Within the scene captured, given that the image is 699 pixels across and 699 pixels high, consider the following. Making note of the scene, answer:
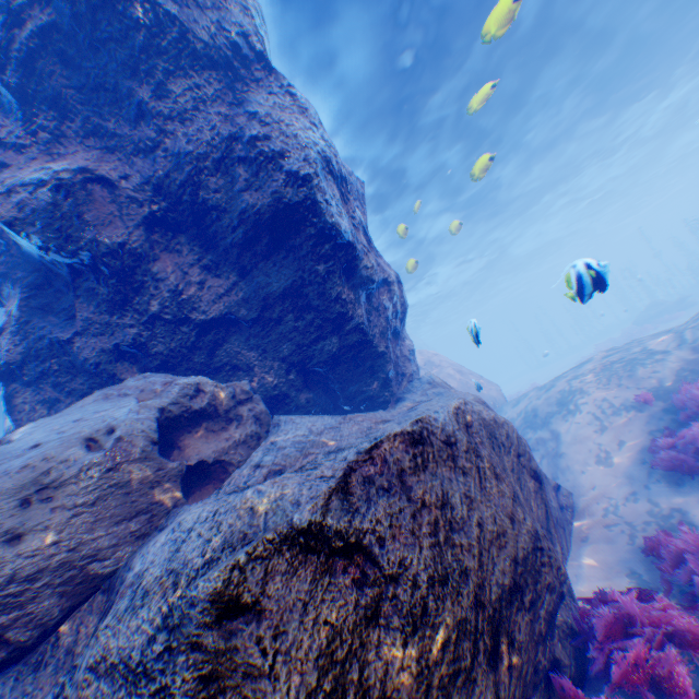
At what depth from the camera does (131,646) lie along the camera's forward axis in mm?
1739

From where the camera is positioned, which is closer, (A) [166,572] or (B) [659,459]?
(A) [166,572]

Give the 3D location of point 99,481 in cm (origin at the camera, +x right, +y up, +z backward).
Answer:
(-229, -121, -321)

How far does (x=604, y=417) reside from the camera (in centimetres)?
797

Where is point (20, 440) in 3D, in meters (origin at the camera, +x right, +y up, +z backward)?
(-3.37, -0.93, -3.58)

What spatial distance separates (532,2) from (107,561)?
1734 cm

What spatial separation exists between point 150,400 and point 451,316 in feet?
181

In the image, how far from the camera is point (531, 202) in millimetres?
27438

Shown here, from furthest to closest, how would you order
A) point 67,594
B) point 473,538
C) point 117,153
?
1. point 117,153
2. point 67,594
3. point 473,538

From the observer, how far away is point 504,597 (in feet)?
8.29

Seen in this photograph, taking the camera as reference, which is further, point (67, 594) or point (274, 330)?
point (274, 330)

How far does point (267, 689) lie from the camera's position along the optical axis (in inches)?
60.3

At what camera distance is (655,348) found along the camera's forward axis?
905 centimetres

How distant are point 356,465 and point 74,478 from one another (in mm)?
2632

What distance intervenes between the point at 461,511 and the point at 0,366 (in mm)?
6448

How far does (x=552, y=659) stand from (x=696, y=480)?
4.56 metres

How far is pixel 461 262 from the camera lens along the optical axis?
32.7m

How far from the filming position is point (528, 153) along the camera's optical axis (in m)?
20.1

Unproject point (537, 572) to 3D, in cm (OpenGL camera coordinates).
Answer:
(163, -193, -302)

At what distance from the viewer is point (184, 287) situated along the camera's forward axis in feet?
17.2

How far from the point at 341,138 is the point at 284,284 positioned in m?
9.46

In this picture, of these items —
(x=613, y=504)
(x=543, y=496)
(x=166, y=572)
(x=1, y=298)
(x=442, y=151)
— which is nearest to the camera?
(x=166, y=572)

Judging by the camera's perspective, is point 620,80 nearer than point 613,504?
No
